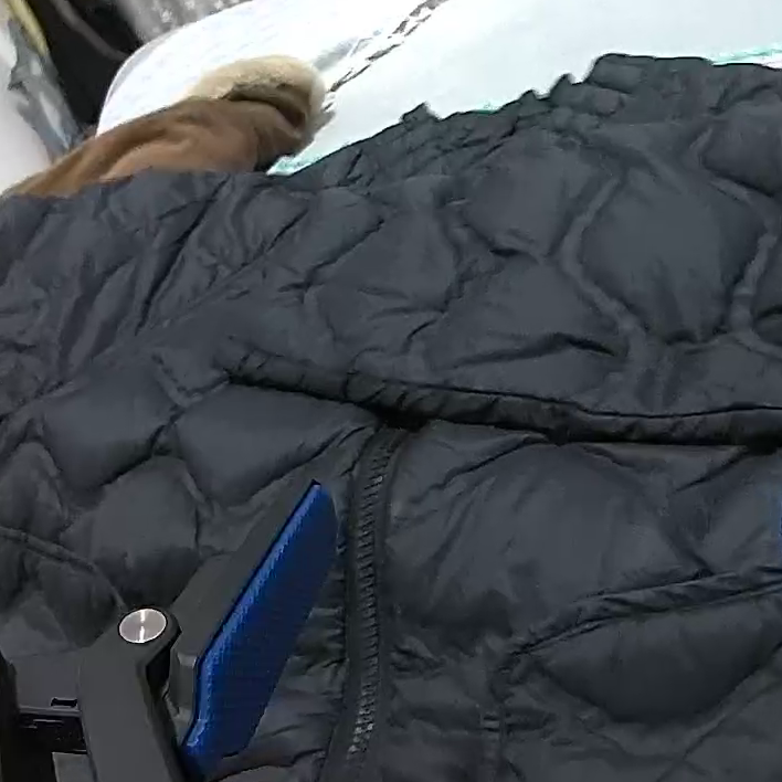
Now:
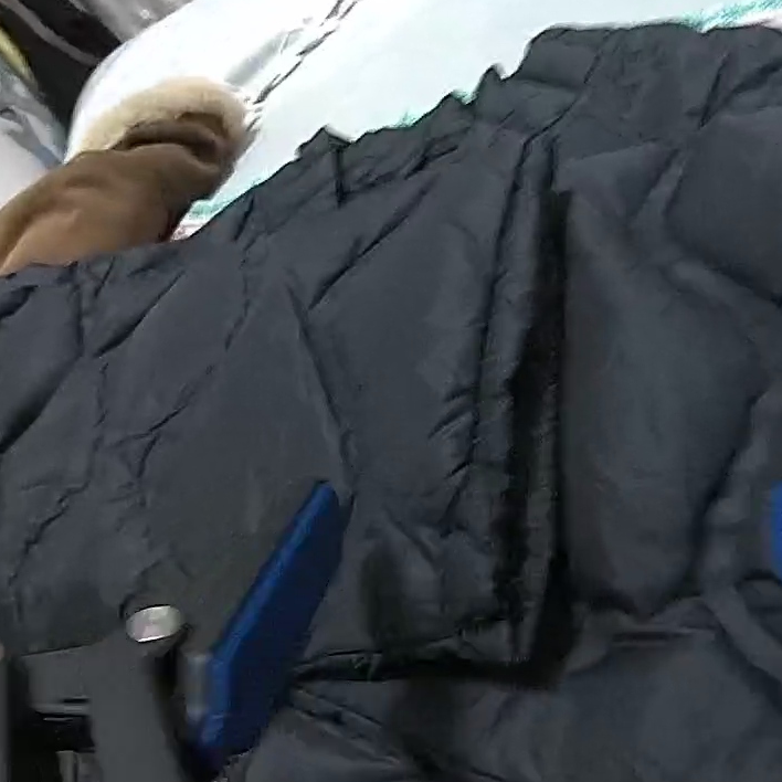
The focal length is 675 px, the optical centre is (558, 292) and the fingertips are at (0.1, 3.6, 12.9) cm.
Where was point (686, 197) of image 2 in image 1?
[714, 147]
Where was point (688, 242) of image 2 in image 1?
[716, 169]
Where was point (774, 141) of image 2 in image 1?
[768, 119]
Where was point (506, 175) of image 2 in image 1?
[581, 138]
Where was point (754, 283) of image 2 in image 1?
[756, 185]
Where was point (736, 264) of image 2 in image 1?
[745, 176]
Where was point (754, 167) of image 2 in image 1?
[757, 129]
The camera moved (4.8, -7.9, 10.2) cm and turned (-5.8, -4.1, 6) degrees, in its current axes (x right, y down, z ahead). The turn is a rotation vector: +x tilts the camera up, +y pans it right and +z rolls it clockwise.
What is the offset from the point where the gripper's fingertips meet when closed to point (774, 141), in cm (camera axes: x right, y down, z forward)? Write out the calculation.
In image 1: (768, 119)
Lens distortion: too large to triangulate
Depth by eye ≈ 17.2 cm
Right of the camera ≈ 5.8 cm
Down from the camera ≈ -4.1 cm
Offset = (right, down, depth) - fingertips = (5.8, -4.1, 17.2) - (0.1, 3.6, 12.9) = (5.7, -7.7, 4.3) cm
Is that point where the fingertips would close? no
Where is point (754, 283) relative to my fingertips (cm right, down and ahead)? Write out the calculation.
In image 1: (756, 185)
Lens distortion: small
Corrected for the turn = (756, 185) rotated by (5.8, 4.1, -6) degrees = (798, 86)
Shift in y = 86 - 283 = -197 px
Pixels from centre = 86 - 292 = -206 px
Depth = (focal length · move down - pixels from centre · move ahead) / shift = (675 · (-7.9) - (-206) · 10.2) / (-197) = (-5332.5 - (-2101.2)) / (-197) = -3231.3 / (-197) = 16.4 cm
Right of the camera = (x - centre x) · depth / focal length = (754 - 558) · 16.4 / 675 = 4.8 cm
Down from the camera = (y - centre y) · depth / focal length = (283 - 292) · 16.4 / 675 = -0.2 cm
Offset = (right, down, depth) - fingertips = (4.8, -0.2, 16.4) - (0.1, 3.6, 12.9) = (4.7, -3.8, 3.5) cm
Is that point where the fingertips would close? no
